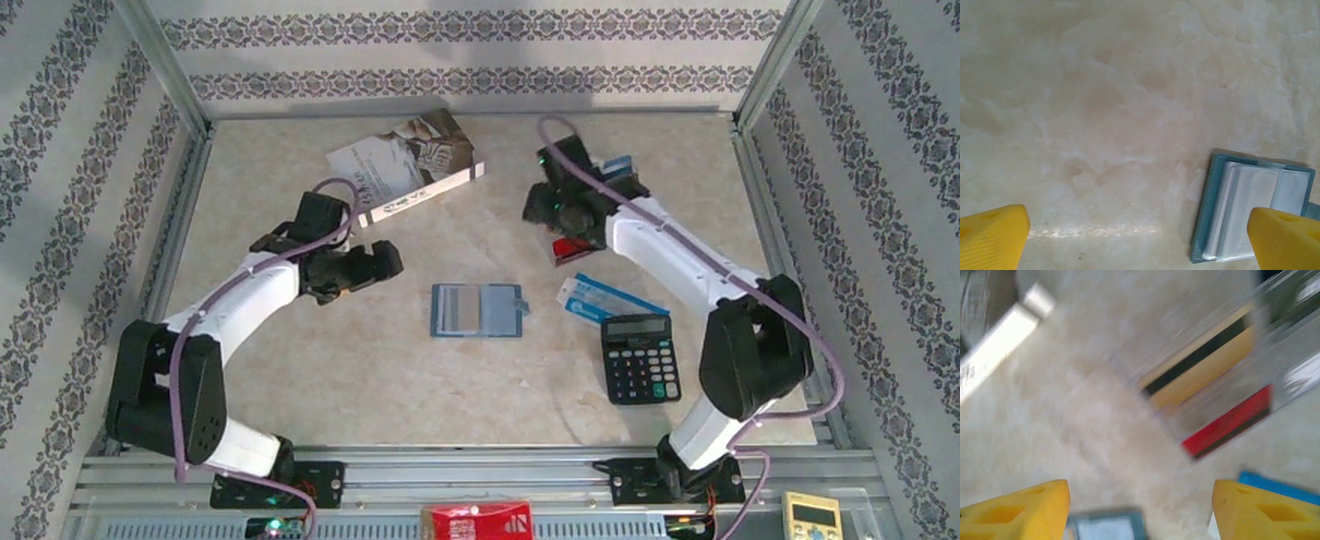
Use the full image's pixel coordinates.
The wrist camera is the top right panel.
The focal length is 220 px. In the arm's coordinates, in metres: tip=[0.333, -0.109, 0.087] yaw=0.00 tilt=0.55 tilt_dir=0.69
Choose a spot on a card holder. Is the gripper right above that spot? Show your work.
Card holder: at (1231, 216)
Going straight down, the gripper lands at: (1094, 173)
Gap right in the image ≈ 0.126 m
Gap up in the image ≈ -0.052 m
Image right, in the arm's axes = (cos(yaw), sin(yaw)) = (cos(0.00), sin(0.00)) = (1.000, 0.000)
Image up, in the arm's axes = (-sin(yaw), cos(yaw)) = (0.000, 1.000)
Move = gap right × image right + gap up × image up = 0.126 × (1.000, 0.000) + (-0.052) × (0.000, 1.000) = (0.126, -0.052) m
New position = tip + move = (0.333, -0.109) + (0.126, -0.052) = (0.459, -0.161) m
Distance to move = √(0.126² + (-0.052)²) = 0.136 m
Lined up (within 0.02 m)? 0.136 ≥ 0.02, so no
